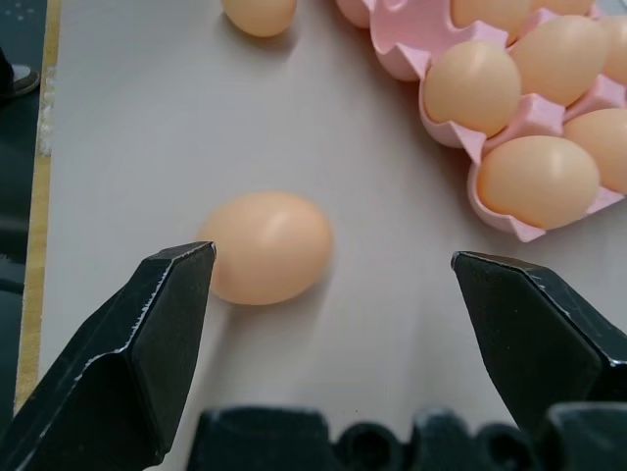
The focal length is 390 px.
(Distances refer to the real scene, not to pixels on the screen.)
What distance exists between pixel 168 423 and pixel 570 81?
0.678ft

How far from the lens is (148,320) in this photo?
0.061 metres

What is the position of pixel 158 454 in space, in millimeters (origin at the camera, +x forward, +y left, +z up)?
(65, 26, -38)

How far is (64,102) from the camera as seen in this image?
17.4 centimetres

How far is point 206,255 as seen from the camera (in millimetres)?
96

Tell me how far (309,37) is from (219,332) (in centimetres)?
16.7

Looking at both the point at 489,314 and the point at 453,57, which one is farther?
the point at 453,57

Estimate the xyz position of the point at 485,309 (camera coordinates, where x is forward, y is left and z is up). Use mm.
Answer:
(88, -40, -17)

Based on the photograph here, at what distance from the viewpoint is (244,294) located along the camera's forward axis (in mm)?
125

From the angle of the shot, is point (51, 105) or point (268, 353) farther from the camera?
point (51, 105)

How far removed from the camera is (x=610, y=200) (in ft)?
0.527

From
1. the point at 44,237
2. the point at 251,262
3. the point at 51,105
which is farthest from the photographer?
the point at 51,105

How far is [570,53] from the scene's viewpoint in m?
0.173

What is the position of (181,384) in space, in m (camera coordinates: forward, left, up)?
(0.074, 0.025, -0.029)

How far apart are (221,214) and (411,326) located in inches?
3.11

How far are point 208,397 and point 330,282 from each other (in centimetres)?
5.7

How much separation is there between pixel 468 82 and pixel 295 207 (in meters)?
0.092

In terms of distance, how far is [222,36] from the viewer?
0.204 metres

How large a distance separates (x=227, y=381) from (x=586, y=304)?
0.331 ft

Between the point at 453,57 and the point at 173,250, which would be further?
the point at 453,57

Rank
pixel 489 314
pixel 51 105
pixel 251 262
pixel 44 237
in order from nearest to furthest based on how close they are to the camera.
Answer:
pixel 489 314 < pixel 251 262 < pixel 44 237 < pixel 51 105

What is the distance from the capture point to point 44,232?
5.69 inches

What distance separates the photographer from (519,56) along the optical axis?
182mm
